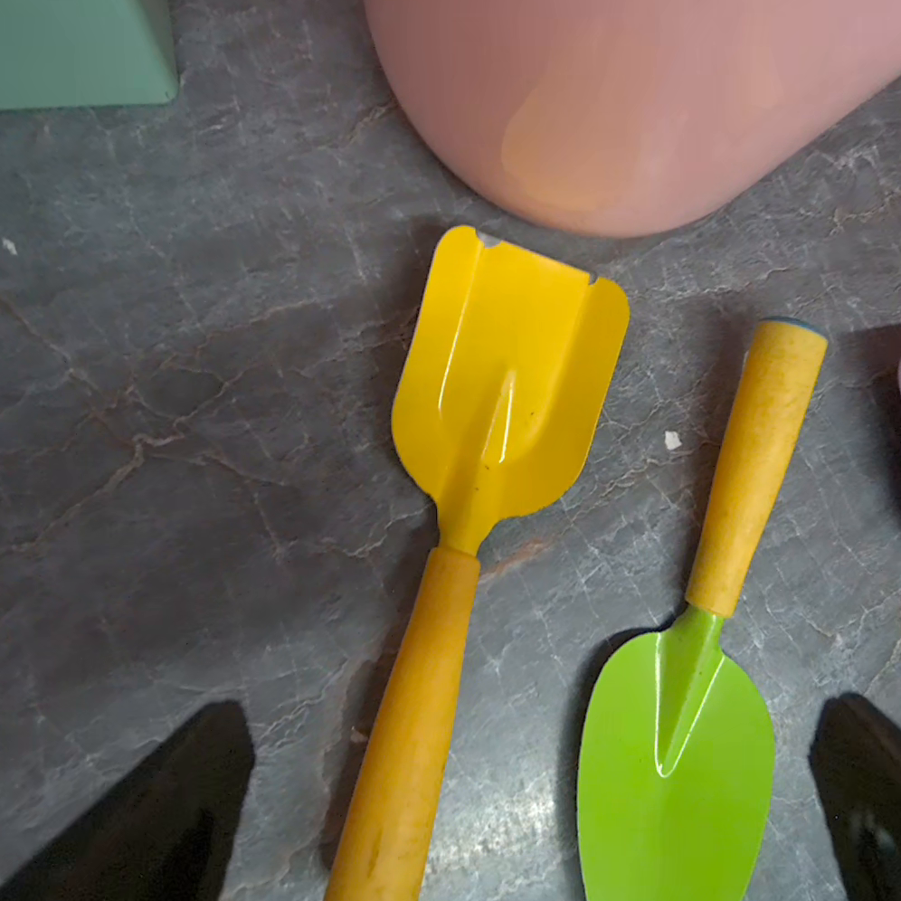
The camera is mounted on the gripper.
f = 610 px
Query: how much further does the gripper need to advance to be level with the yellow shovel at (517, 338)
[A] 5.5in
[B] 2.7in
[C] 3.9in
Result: A
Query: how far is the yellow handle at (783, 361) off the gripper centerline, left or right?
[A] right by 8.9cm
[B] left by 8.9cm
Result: A
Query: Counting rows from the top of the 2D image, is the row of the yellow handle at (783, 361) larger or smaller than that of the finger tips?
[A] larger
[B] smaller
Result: B
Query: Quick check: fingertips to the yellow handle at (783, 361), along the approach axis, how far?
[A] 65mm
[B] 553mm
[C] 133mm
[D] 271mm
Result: C
